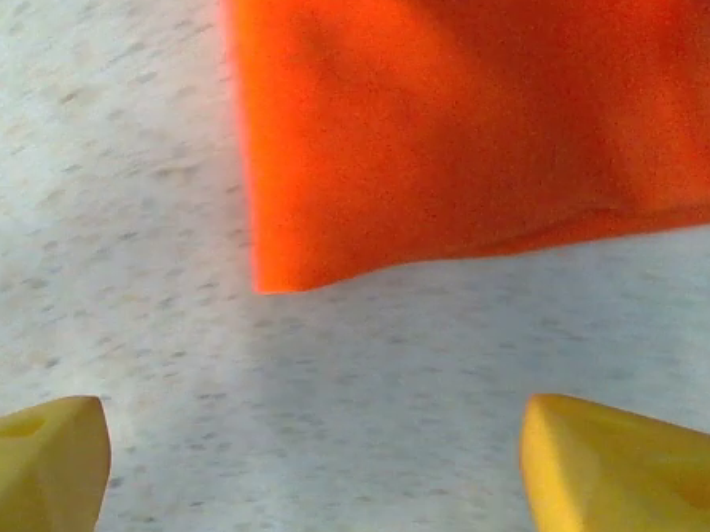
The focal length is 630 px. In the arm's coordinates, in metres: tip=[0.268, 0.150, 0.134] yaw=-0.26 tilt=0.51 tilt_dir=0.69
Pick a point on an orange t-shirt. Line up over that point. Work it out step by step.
Orange t-shirt: at (494, 31)
Spot straight below the gripper: (200, 282)
Gap right in the picture ~ 0.097 m
Gap up in the picture ~ 0.085 m
Picture right, in the arm's axes = (cos(yaw), sin(yaw)) = (cos(-0.26), sin(-0.26)) = (0.966, -0.257)
Picture up, in the arm's axes = (-sin(yaw), cos(yaw)) = (0.257, 0.966)
Move = gap right * picture right + gap up * picture up = 0.097 * (0.966, -0.257) + 0.085 * (0.257, 0.966) = (0.116, 0.057) m
Goal = tip + move = (0.268, 0.150) + (0.116, 0.057) = (0.384, 0.207) m
Length of the move = sqrt(0.116**2 + 0.057**2) = 0.129 m
Lined up to begin with (within 0.02 m)? 0.129 >= 0.02, so no
